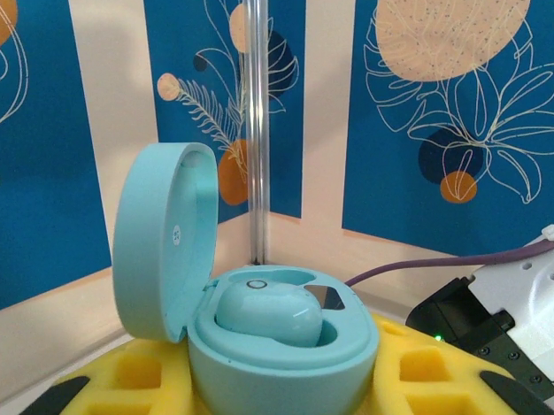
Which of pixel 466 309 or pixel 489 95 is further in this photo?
pixel 489 95

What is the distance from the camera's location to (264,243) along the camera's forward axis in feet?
3.105

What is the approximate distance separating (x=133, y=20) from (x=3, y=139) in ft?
0.916

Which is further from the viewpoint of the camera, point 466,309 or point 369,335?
point 466,309

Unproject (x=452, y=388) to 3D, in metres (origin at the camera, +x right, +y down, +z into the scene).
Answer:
(0.029, 0.030, 0.057)

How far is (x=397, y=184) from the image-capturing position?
0.701 meters

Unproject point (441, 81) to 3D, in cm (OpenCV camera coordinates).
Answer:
(29.1, -22.2, 61.0)

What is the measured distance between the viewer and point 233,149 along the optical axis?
2.715 ft

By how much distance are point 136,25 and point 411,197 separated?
591 mm

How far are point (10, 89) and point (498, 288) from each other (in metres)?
0.594

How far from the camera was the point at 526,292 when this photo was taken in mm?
208

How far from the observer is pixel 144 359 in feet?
0.216

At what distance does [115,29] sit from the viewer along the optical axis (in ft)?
1.835

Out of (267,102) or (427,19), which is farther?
(267,102)

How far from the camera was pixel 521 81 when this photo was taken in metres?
0.542

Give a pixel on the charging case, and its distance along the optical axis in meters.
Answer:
(281, 371), 0.055 meters

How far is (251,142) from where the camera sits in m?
0.863

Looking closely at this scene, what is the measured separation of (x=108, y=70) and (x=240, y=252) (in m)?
0.524

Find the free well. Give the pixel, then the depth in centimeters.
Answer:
(329, 298), 8.3 centimeters
